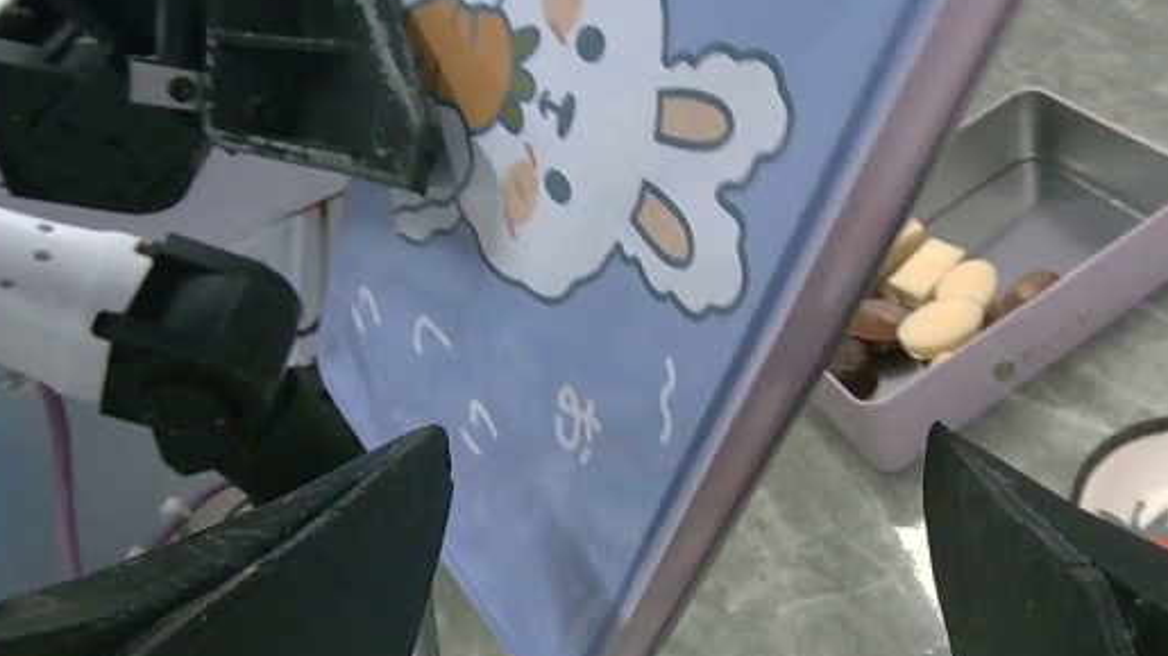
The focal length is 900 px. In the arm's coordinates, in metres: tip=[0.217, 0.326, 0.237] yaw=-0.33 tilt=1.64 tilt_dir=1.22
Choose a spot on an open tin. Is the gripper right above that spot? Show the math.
Open tin: at (1082, 328)
Spot straight below the gripper: (681, 450)
Error right in the picture ≈ 0.110 m
Error up in the picture ≈ 0.192 m
Picture right, in the arm's axes = (cos(yaw), sin(yaw)) = (cos(-0.33), sin(-0.33)) = (0.946, -0.324)
Picture up, in the arm's axes = (-sin(yaw), cos(yaw)) = (0.324, 0.946)
Move = error right × picture right + error up × picture up = 0.110 × (0.946, -0.324) + 0.192 × (0.324, 0.946) = (0.166, 0.146) m
Goal = tip + move = (0.217, 0.326) + (0.166, 0.146) = (0.383, 0.472) m
Distance to move = √(0.166² + 0.146²) = 0.221 m
Lined up (within 0.02 m)? 0.221 ≥ 0.02, so no
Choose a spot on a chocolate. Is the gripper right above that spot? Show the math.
Chocolate: at (935, 312)
Spot straight below the gripper: (681, 450)
Error right in the picture ≈ 0.048 m
Error up in the picture ≈ 0.199 m
Picture right, in the arm's axes = (cos(yaw), sin(yaw)) = (cos(-0.33), sin(-0.33)) = (0.946, -0.324)
Picture up, in the arm's axes = (-sin(yaw), cos(yaw)) = (0.324, 0.946)
Move = error right × picture right + error up × picture up = 0.048 × (0.946, -0.324) + 0.199 × (0.324, 0.946) = (0.110, 0.173) m
Goal = tip + move = (0.217, 0.326) + (0.110, 0.173) = (0.327, 0.499) m
Distance to move = √(0.110² + 0.173²) = 0.205 m
Lined up (within 0.02 m)? 0.205 ≥ 0.02, so no
